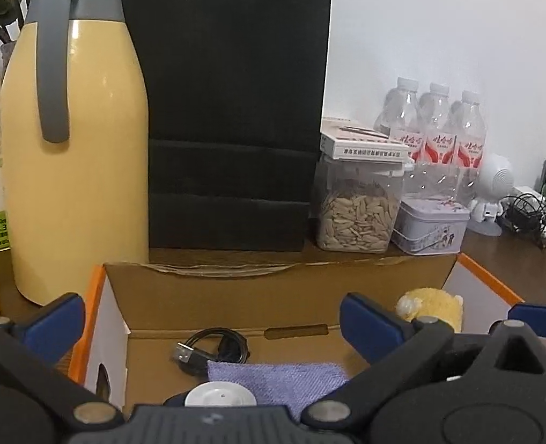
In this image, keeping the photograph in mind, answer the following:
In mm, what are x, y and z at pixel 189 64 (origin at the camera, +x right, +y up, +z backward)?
(-88, 171, -405)

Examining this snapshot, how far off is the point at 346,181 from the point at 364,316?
35.9 cm

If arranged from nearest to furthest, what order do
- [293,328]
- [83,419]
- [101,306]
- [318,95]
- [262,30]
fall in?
1. [83,419]
2. [101,306]
3. [293,328]
4. [262,30]
5. [318,95]

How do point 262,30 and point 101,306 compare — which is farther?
point 262,30

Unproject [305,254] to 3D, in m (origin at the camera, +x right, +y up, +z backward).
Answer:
(0.041, -0.040, -0.492)

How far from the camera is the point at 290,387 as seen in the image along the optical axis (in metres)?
0.244

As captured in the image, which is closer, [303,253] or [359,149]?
[359,149]

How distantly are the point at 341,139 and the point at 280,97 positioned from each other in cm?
8.2

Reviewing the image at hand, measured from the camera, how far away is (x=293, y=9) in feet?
1.284

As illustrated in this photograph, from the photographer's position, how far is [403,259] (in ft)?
1.129

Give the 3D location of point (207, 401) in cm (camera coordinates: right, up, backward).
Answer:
(-3.4, -10.1, -20.7)

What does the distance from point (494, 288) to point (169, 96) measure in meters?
0.381

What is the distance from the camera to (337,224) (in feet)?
1.608

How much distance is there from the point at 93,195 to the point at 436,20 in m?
0.560

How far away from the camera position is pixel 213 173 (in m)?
0.449

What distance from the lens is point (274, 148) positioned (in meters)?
0.449

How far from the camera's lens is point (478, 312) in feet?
1.071

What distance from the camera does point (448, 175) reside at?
583mm

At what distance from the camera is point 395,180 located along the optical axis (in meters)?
0.470

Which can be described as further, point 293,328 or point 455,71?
point 455,71

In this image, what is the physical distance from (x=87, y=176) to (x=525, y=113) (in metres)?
0.745

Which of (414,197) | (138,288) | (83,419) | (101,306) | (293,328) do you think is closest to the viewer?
(83,419)
